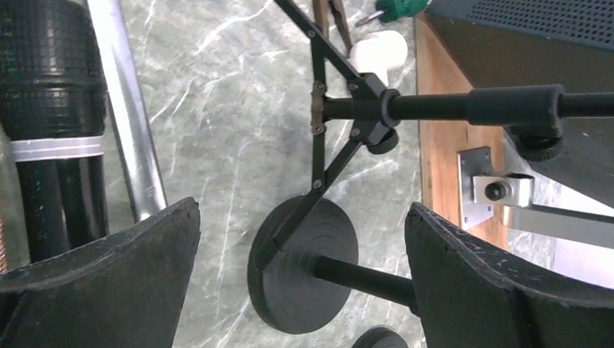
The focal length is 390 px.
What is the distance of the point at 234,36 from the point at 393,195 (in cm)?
23.0

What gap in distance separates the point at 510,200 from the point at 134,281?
46.7 cm

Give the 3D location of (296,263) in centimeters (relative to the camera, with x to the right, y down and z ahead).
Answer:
(-0.8, 6.8, 29.7)

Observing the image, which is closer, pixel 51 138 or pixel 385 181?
pixel 51 138

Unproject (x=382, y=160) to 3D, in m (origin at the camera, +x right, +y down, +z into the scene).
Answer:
(0.077, -0.014, 0.393)

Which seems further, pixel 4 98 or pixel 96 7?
pixel 96 7

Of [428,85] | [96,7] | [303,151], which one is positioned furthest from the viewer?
[428,85]

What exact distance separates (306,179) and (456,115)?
0.154 metres

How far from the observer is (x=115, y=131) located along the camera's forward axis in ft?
0.723

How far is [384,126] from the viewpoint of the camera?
22.6 centimetres

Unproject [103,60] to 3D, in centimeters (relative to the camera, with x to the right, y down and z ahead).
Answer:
(-11.2, -6.3, 21.4)

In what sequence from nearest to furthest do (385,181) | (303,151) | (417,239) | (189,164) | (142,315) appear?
(142,315)
(417,239)
(189,164)
(303,151)
(385,181)

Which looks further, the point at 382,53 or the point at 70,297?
the point at 382,53

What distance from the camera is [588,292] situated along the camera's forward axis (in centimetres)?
6.5

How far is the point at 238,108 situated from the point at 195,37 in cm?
5.5

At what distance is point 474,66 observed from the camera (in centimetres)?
44.0

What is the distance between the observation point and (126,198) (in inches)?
8.94

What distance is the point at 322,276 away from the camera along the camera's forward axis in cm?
30.4

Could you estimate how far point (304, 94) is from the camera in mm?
319

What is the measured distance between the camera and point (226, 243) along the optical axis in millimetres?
274

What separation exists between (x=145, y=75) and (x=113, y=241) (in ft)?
0.525

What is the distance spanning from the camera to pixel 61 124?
0.171 meters

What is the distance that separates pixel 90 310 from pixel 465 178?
1.556 feet
